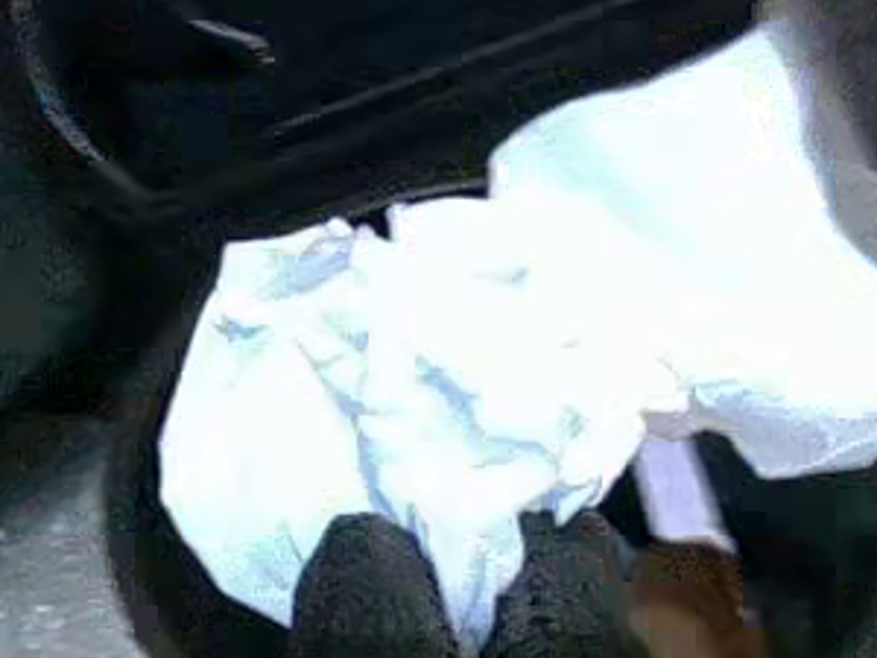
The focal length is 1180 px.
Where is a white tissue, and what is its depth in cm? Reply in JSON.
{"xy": [457, 372], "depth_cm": 10.0}
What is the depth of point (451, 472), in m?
0.10
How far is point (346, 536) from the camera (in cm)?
9.1
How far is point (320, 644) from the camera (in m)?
0.07
